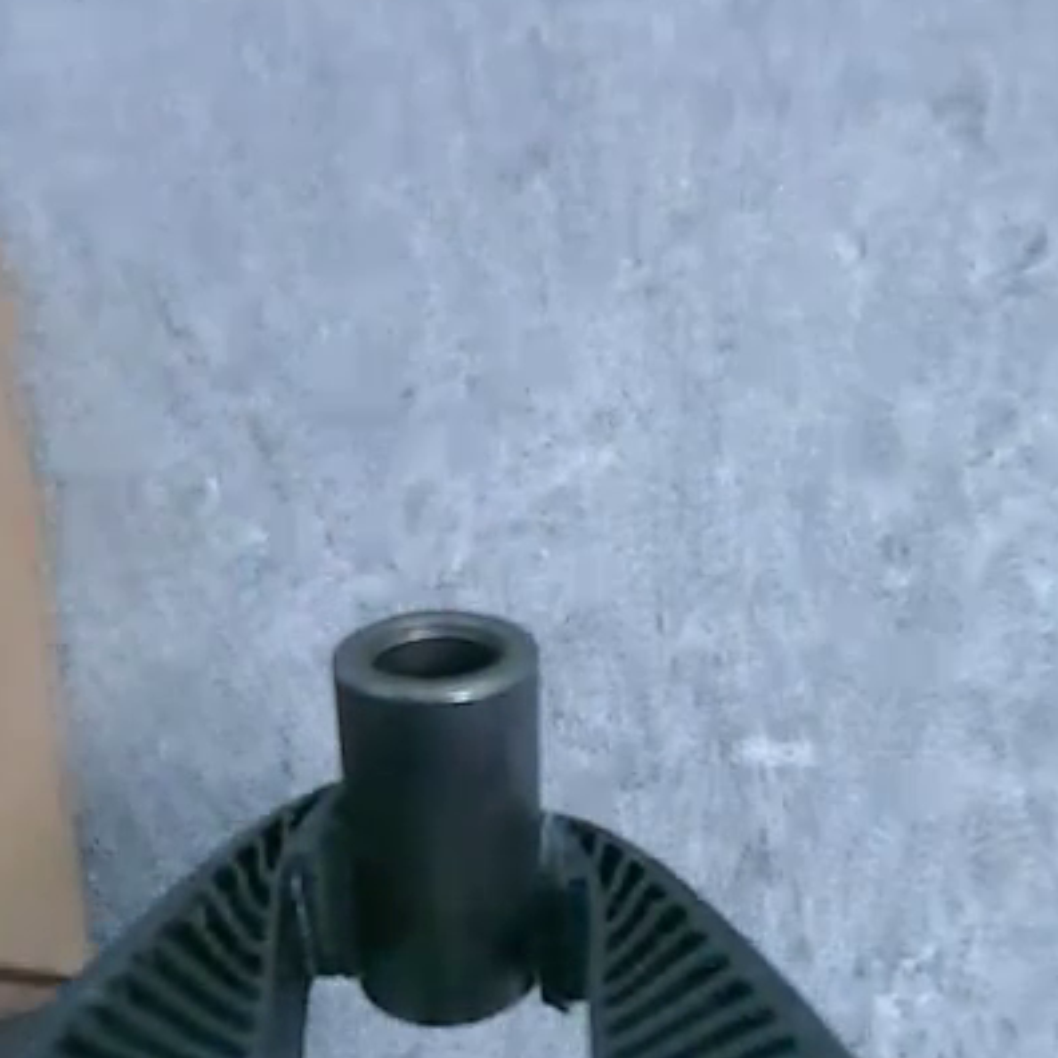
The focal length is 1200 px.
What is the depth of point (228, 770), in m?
0.21
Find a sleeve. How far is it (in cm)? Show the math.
Location: (434, 746)
Opposite edges: (433, 610), (447, 1024)
Size in pixels = sqrt((447 - 433)**2 + (1024 - 610)**2) = 414 px
Actual size ~ 4.0 cm
Depth = focal length * actual size / size in pixels = 1200 * 4.0 / 414 = 11.6 cm
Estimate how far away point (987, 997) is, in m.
0.18
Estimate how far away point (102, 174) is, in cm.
25.0
